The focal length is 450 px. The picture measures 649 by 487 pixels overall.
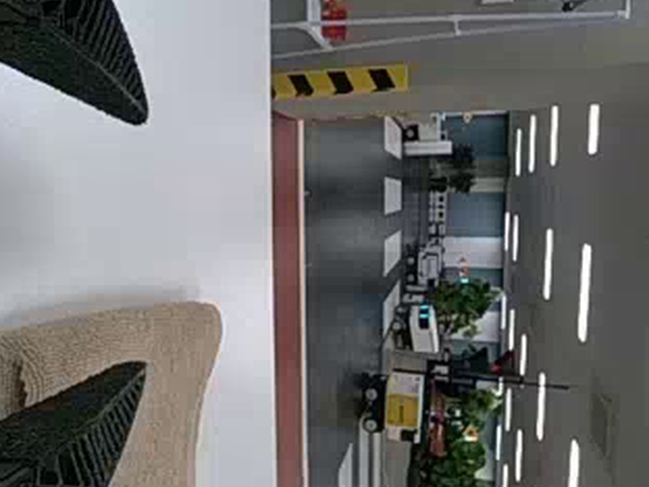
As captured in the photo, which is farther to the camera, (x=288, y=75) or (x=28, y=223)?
(x=288, y=75)

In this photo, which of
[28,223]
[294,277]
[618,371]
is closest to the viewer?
[28,223]

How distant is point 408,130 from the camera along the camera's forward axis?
9.02 m

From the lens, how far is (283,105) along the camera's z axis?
244.1 centimetres

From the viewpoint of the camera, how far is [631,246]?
4.40m

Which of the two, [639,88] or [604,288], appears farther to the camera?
[604,288]

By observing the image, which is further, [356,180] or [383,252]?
[383,252]

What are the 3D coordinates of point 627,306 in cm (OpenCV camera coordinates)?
(304.9, 63.9, 447.4)

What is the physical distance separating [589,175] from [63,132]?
671.4cm

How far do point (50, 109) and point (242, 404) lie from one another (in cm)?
34.5

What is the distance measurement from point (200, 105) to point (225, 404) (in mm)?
286

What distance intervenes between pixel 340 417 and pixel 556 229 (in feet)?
17.38

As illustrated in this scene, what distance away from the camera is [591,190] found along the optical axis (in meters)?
5.77

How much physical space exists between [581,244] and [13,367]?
6.95 metres

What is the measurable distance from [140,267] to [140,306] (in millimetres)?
29

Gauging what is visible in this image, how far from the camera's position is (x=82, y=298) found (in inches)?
10.96

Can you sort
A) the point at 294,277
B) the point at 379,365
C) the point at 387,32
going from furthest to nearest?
the point at 379,365 → the point at 294,277 → the point at 387,32

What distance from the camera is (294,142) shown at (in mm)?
3016

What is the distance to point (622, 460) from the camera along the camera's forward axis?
14.440 feet

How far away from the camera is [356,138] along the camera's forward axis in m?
4.82

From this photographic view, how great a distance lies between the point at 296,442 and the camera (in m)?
3.27

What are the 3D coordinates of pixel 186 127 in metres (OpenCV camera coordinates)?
(-0.114, -0.095, 0.370)

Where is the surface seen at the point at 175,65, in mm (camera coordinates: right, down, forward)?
(-117, -140, 353)
